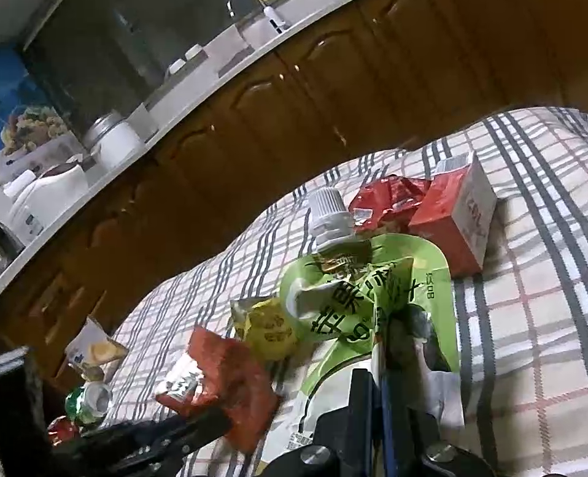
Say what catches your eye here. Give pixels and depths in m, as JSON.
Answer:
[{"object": "green pouch", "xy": [363, 303], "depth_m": 0.137}]

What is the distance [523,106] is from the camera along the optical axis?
120.6 centimetres

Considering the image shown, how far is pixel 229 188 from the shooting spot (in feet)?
5.462

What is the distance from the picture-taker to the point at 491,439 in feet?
0.427

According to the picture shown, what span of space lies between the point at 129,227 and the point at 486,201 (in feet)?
4.218

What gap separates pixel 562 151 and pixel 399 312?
0.230 meters

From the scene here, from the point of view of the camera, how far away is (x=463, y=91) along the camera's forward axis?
53.95 inches

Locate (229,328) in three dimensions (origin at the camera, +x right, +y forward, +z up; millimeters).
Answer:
(-71, 393, -94)

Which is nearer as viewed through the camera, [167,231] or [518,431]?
[518,431]

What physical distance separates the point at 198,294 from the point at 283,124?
112.6 centimetres

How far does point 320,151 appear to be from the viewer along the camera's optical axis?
1554mm

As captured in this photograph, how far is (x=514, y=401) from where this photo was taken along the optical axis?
132 mm

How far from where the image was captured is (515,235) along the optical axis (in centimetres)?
21.8

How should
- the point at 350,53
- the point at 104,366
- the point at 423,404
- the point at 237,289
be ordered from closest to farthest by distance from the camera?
the point at 423,404 → the point at 237,289 → the point at 104,366 → the point at 350,53

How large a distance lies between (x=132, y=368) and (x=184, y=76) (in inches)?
73.71

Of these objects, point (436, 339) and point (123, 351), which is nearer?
point (436, 339)

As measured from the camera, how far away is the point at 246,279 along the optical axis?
17.96 inches

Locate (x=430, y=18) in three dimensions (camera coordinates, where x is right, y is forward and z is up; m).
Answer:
(0.482, 1.239, 0.887)
